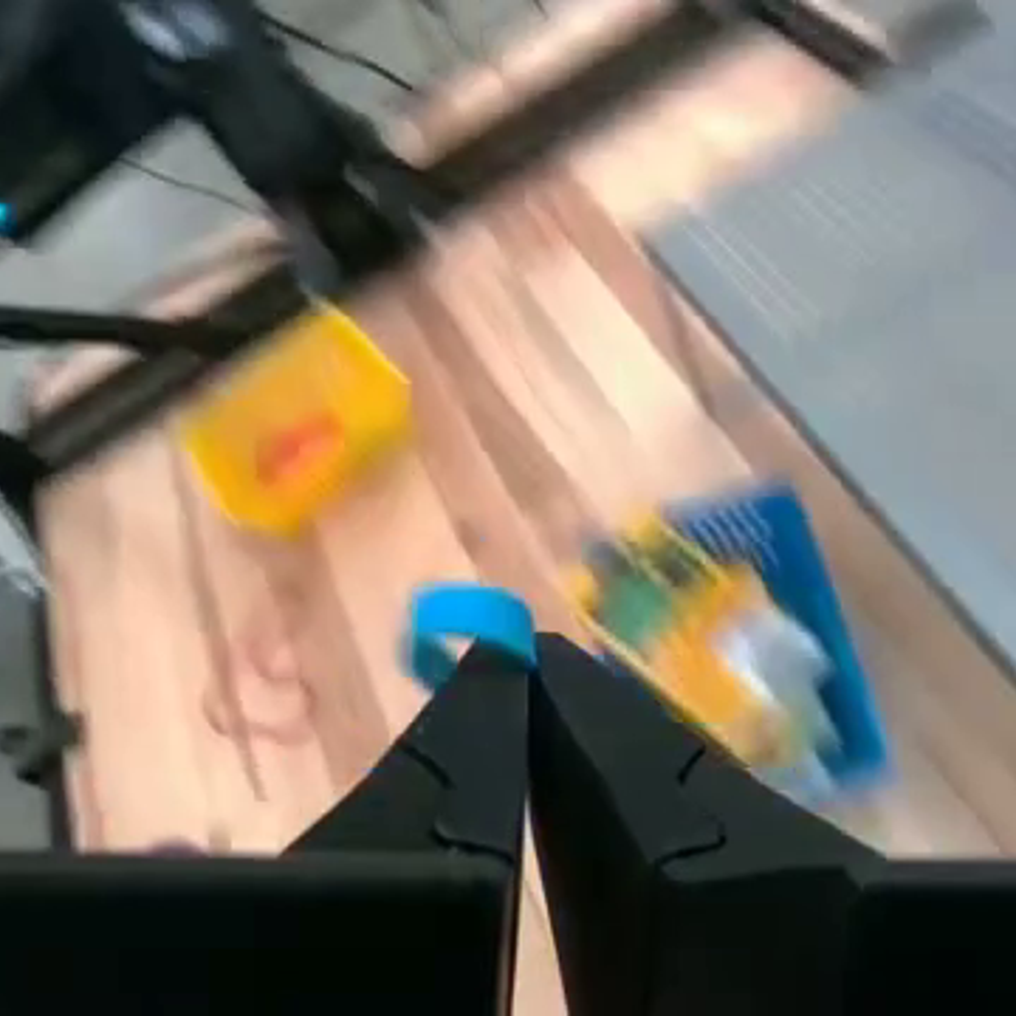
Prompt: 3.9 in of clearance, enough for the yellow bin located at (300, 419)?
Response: no

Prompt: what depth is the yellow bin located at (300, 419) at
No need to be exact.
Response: 28 in

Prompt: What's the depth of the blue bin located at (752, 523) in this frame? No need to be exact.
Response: 19 in

